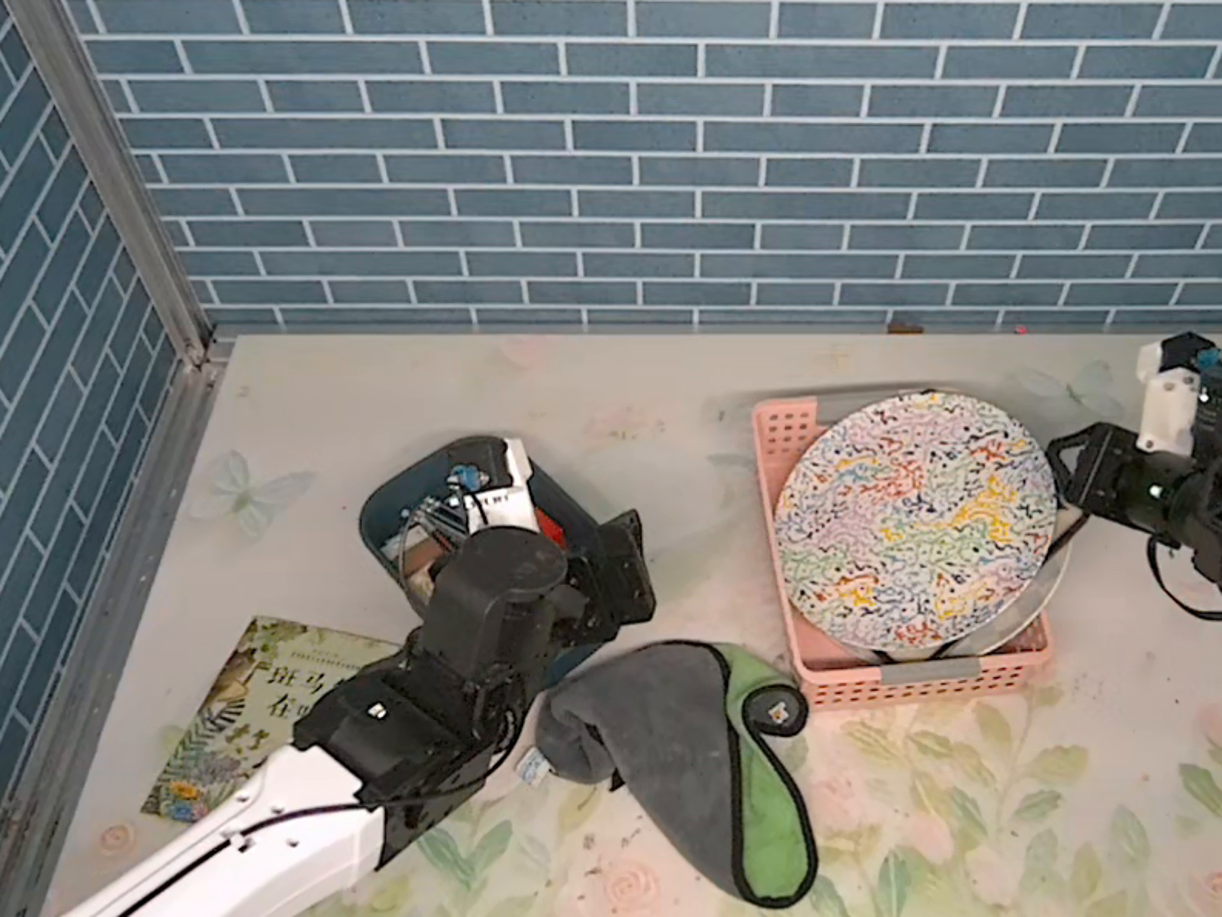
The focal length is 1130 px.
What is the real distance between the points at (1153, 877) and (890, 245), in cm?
63.8
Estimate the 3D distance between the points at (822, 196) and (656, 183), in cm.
17.0
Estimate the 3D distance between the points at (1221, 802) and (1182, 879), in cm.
7.9
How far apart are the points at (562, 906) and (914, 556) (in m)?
0.402
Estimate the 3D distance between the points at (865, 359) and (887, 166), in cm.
24.7
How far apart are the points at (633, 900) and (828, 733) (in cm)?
20.8
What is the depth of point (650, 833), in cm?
88.8
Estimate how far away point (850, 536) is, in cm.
101.4
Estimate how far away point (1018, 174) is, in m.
1.114
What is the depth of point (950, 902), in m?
0.858
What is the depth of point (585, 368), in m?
1.215
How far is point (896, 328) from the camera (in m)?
1.265
